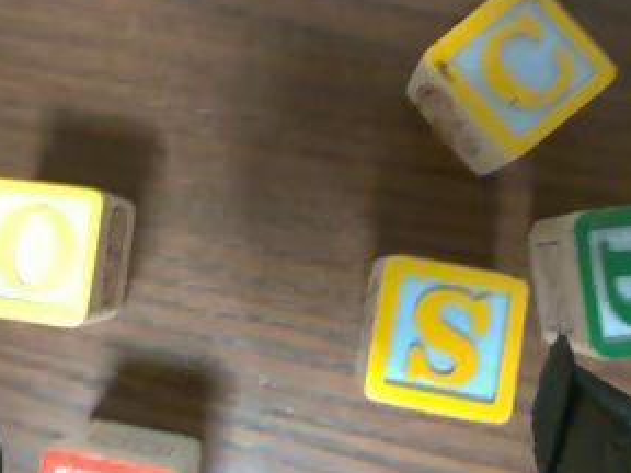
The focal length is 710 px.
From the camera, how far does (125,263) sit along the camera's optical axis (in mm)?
176

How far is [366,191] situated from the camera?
0.18 m

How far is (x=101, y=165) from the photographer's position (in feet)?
0.60

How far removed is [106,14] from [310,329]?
99 millimetres

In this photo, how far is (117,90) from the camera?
7.20 inches

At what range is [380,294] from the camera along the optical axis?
150 mm

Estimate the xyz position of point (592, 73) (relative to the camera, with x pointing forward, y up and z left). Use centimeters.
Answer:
(15.3, 3.5, -5.8)

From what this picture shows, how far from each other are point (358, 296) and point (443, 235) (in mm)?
26

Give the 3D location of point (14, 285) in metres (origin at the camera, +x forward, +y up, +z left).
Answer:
(0.151, -0.011, 0.066)

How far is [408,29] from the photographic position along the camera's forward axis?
18.4 cm

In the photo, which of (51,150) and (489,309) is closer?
(489,309)

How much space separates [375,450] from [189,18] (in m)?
0.12

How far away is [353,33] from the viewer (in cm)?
18.4

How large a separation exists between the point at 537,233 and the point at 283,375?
0.07 meters

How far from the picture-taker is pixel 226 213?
0.18 meters

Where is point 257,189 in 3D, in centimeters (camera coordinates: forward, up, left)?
(18.2, 1.2, 1.5)

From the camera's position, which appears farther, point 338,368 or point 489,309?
point 338,368

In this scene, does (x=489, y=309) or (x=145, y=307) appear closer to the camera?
(x=489, y=309)

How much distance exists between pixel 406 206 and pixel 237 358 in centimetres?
5.7

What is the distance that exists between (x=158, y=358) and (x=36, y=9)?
0.10m

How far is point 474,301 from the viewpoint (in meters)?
0.15
